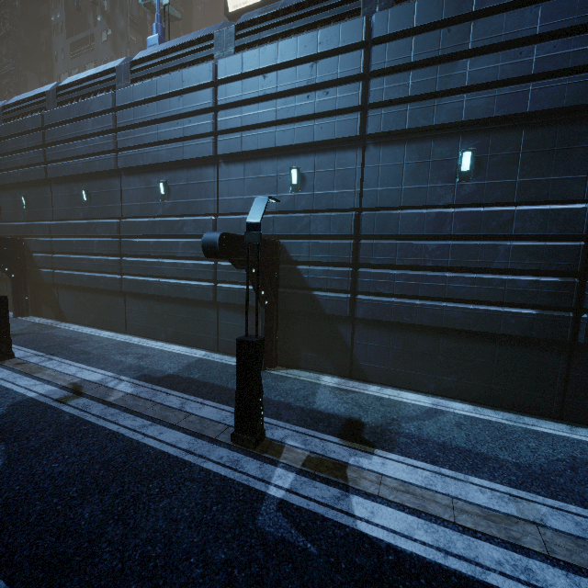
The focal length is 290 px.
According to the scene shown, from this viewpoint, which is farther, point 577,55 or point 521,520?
point 577,55

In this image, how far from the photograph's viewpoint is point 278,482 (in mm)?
5668

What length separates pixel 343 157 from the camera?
10.1m

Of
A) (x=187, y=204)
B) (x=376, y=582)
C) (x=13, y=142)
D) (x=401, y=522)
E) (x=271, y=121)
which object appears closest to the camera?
(x=376, y=582)

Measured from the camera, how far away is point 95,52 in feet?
113

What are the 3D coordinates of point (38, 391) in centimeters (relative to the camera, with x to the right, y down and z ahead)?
(-779, 298, 895)

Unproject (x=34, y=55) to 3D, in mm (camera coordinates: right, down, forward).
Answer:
(-34568, -31753, 39156)

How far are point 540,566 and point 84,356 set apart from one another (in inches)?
575

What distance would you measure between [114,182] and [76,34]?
39817 mm

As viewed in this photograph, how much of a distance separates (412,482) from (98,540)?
5457 mm

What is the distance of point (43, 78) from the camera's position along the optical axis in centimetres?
3884

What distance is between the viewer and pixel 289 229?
10898 millimetres

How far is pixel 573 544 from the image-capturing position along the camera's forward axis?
459 centimetres

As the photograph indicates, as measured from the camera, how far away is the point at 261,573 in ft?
13.2

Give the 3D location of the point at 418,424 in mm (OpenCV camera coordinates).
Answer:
(3346, 3494, 7902)

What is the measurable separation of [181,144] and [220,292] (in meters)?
6.56

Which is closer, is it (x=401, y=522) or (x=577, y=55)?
(x=401, y=522)

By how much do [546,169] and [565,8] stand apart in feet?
12.4

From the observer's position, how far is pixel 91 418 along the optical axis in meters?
7.63

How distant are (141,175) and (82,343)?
27.6ft

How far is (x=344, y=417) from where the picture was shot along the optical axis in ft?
26.6

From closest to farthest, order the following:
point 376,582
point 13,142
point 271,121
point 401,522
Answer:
point 376,582, point 401,522, point 271,121, point 13,142

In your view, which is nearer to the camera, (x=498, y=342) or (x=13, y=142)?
(x=498, y=342)
